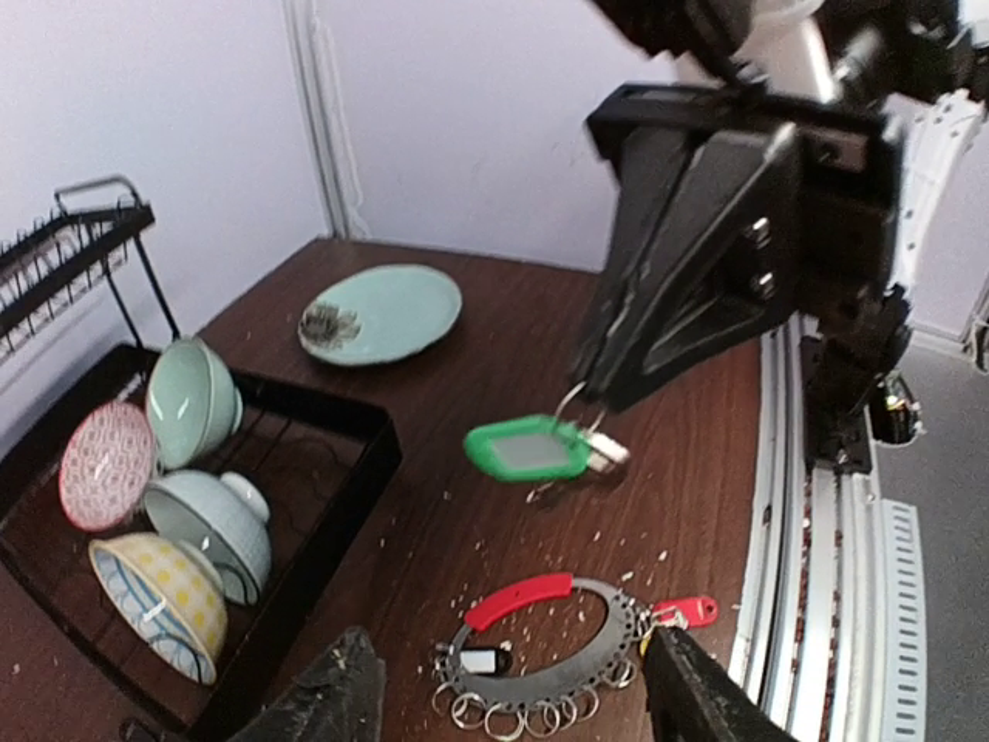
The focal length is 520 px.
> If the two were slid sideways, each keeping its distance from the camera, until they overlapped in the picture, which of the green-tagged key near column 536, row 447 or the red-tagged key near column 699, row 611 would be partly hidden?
the red-tagged key
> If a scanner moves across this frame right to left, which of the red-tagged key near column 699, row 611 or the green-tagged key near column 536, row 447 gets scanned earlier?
the red-tagged key
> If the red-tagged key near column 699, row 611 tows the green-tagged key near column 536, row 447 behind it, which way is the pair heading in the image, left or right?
right
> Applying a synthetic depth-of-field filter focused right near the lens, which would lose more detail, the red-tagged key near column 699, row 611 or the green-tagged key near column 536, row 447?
the red-tagged key
